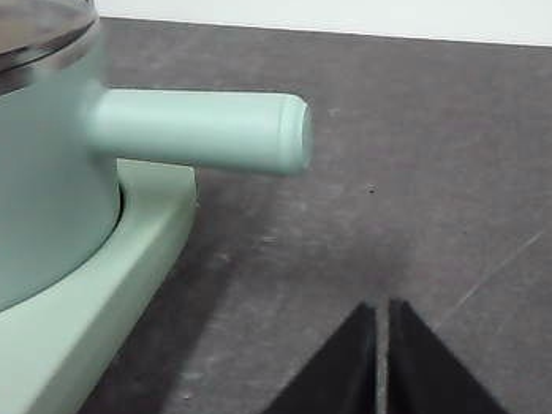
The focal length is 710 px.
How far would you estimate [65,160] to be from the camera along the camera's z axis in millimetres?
272

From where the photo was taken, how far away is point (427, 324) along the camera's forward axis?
13.28 inches

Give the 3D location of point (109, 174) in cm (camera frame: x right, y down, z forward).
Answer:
(-6.7, -1.4, 30.5)

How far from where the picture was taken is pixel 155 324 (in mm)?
349

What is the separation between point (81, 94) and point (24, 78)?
0.025m

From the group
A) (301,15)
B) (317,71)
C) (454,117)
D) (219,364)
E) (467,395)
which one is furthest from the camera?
(301,15)

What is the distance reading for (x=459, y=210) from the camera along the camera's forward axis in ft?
1.377

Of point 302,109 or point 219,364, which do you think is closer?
point 302,109

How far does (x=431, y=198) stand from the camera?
434 millimetres

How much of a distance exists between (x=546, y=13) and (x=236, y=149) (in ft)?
1.667

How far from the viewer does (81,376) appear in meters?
0.265

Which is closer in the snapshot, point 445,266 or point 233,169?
point 233,169

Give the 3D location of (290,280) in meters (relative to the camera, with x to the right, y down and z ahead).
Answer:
(0.008, 0.038, 0.372)

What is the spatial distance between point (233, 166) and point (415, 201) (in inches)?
7.39

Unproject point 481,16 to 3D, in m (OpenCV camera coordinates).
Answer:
(0.202, -0.189, 0.676)

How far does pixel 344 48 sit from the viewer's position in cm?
67.7

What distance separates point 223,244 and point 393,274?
0.312 ft

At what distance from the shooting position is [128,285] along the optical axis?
0.295 m

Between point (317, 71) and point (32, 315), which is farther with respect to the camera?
point (317, 71)

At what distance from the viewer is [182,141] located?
27.1 centimetres

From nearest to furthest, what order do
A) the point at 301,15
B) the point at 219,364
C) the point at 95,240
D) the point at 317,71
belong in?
the point at 95,240 < the point at 219,364 < the point at 317,71 < the point at 301,15

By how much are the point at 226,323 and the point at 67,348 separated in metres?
0.102

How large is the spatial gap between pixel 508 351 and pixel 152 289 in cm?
16.0
